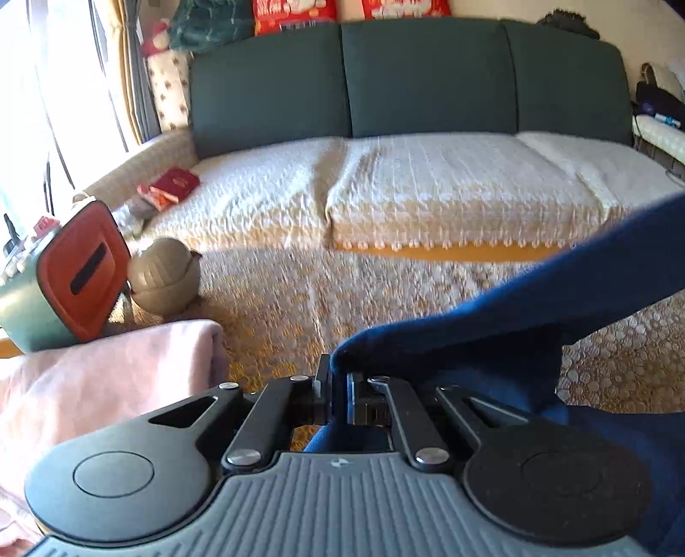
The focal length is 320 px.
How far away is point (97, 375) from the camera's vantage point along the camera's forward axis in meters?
0.182

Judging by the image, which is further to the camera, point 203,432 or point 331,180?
point 331,180

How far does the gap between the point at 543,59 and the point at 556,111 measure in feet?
0.676

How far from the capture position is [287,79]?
0.940 metres

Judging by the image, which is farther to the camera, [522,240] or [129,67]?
[129,67]

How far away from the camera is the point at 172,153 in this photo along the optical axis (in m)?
0.963

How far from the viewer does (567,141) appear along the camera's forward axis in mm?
801

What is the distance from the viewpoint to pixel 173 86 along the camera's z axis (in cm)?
92.2

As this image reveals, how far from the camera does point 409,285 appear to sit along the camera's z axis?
1.012ft

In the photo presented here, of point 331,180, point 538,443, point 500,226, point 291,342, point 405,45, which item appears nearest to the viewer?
point 538,443

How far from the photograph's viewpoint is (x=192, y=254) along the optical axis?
1.065ft

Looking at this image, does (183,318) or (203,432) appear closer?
(203,432)

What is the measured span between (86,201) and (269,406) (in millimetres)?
386

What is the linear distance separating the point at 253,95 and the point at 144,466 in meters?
1.203

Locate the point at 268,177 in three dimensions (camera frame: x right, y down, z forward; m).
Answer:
(-0.176, -0.271, 0.756)

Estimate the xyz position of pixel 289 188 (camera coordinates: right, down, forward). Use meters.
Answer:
(-0.109, -0.214, 0.675)

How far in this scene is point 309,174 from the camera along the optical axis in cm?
70.2

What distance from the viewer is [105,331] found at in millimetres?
302

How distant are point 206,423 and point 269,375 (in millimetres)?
186

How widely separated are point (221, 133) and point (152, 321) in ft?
3.248

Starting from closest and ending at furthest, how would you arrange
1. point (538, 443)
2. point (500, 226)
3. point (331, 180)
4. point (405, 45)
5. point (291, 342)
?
point (538, 443) → point (291, 342) → point (500, 226) → point (331, 180) → point (405, 45)

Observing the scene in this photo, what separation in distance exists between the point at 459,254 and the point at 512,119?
0.716 metres

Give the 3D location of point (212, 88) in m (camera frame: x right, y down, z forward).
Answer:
(-0.476, -0.739, 0.968)
